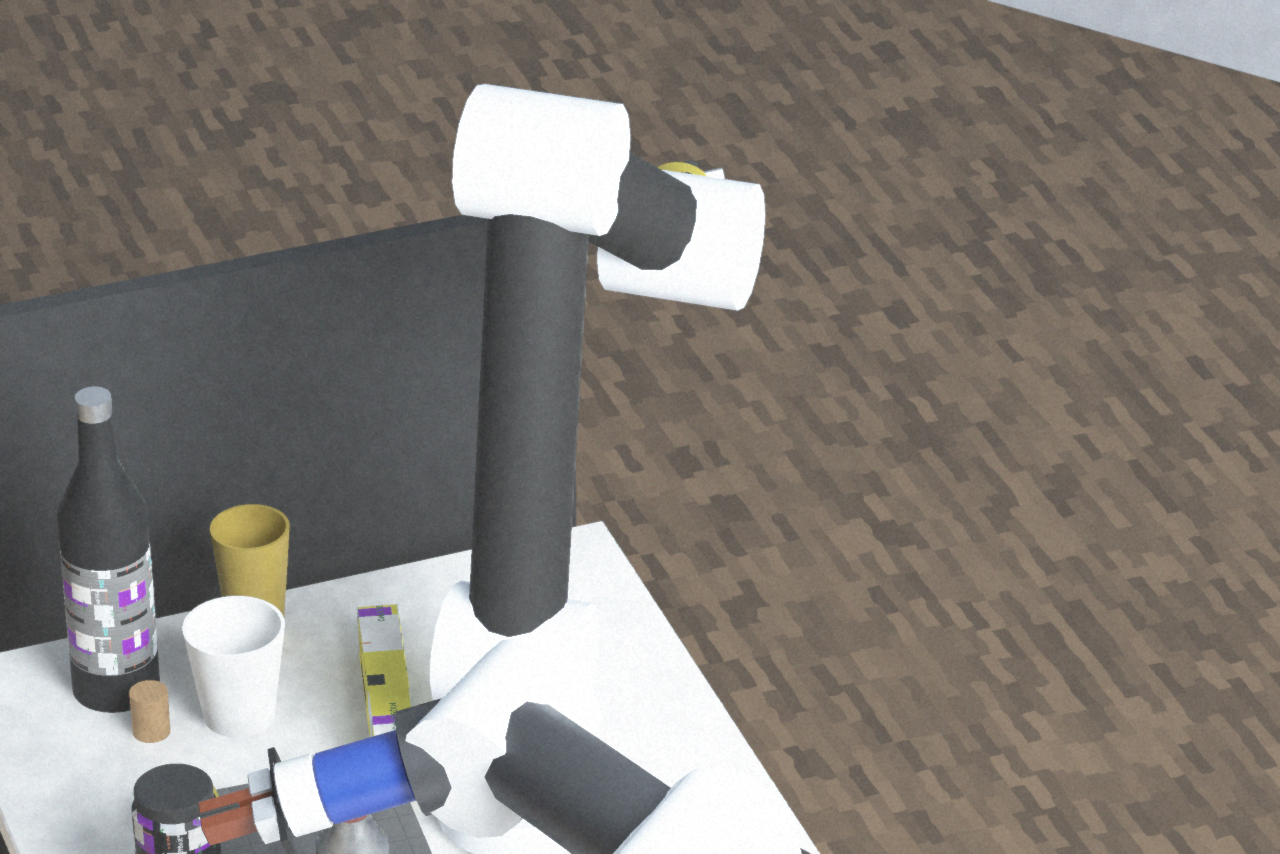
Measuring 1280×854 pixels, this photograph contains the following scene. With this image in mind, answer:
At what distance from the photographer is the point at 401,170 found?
19.821 feet

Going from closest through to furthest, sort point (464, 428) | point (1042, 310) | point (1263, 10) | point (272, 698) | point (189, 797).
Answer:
point (189, 797) < point (272, 698) < point (464, 428) < point (1042, 310) < point (1263, 10)

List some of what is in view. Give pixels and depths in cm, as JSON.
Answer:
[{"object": "box", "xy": [382, 666], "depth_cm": 387.8}, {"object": "jar", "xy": [171, 810], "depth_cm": 357.9}]

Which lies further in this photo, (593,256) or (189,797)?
(593,256)

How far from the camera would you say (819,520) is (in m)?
5.37

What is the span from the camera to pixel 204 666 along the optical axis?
3.84 meters

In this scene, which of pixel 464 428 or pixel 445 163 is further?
pixel 445 163

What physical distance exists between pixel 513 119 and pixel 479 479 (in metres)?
0.31

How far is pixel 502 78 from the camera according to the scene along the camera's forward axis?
6.25 m

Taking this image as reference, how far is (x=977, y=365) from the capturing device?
564.5 centimetres

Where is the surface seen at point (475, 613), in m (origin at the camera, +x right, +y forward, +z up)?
(-0.133, 3.667, -0.150)

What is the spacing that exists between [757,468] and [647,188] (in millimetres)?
1884

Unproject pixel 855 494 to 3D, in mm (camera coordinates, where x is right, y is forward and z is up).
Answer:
(256, 5411, -80)

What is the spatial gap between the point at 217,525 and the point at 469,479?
12.70 inches

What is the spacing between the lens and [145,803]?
358.6 cm

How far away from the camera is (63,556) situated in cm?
384.3

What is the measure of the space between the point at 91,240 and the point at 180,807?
240.0cm

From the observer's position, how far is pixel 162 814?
11.746 feet
